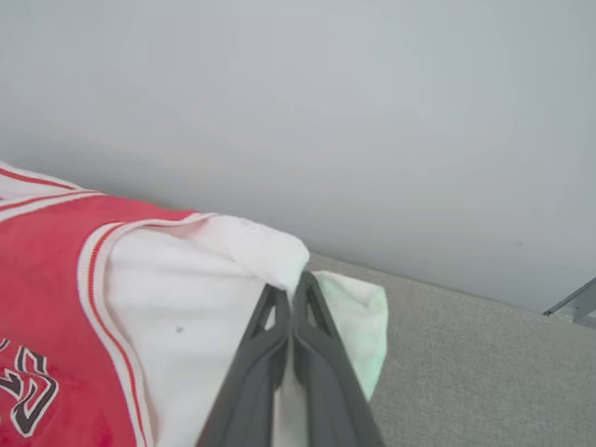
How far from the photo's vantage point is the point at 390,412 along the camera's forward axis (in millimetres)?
279

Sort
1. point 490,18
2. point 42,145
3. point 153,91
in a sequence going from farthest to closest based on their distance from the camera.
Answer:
point 42,145
point 153,91
point 490,18

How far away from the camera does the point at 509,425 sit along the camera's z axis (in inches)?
11.02

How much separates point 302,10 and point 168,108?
0.195 meters

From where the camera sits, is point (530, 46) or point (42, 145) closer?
point (530, 46)

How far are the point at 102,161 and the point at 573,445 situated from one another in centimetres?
61.6

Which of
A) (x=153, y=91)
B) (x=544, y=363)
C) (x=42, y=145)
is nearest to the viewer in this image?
(x=544, y=363)

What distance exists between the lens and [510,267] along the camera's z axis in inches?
18.98

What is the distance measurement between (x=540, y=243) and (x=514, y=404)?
0.232 metres

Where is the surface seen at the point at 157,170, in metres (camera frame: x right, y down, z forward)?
(-0.201, -0.076, 0.492)

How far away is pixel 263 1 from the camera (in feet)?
0.924

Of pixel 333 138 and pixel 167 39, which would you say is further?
pixel 333 138

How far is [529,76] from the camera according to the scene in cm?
28.7

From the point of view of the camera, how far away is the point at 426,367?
30.4 centimetres

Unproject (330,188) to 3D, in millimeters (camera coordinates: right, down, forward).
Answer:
(41, -44, 447)

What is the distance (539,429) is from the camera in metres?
0.280

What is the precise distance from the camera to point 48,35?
350 millimetres

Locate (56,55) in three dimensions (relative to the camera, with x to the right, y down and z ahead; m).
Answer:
(-0.269, -0.187, 0.370)

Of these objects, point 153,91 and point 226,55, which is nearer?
point 226,55

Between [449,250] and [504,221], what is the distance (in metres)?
0.081

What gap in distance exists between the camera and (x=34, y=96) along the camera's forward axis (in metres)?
0.430

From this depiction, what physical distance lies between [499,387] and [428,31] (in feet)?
0.975

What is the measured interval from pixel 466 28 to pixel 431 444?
318 millimetres
